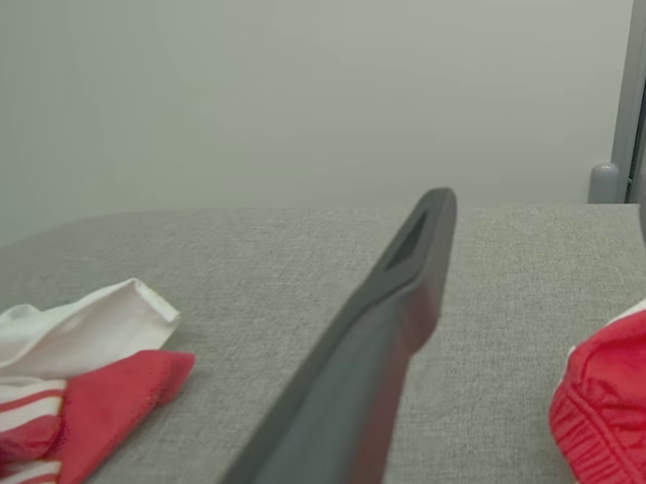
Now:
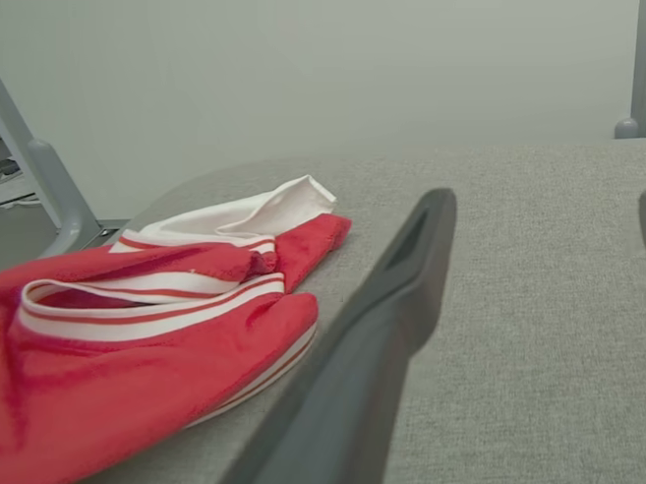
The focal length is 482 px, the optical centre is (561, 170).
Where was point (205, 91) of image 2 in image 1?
[93, 106]
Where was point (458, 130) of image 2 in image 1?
[407, 167]
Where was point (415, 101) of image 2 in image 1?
[355, 132]
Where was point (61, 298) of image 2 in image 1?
out of view
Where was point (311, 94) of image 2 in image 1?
[226, 117]
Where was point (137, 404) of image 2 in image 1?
out of view
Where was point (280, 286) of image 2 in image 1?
out of view
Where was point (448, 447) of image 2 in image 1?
out of view
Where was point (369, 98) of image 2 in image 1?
[298, 125]
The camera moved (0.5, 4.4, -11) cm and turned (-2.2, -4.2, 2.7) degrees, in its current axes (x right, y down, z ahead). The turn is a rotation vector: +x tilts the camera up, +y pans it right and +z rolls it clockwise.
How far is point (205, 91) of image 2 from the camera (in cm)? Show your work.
In image 1: (93, 106)
Lens distortion: too large to triangulate
Depth ≈ 71.7 cm
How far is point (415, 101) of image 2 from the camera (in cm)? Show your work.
In image 1: (355, 132)
Lens distortion: small
With the camera's turn undone = (355, 132) rotated by (2.2, 4.2, -2.7) degrees = (393, 123)
Shift in x = 393 − 415 = -22 px
Pixels from centre = 393 − 561 = -168 px
Depth = (focal length × move right − pixels from centre × move ahead) / shift = (482 × 0.5 − (-168) × (-11)) / (-22) = (241 − 1848) / (-22) = -1607 / (-22) = 73.0 cm
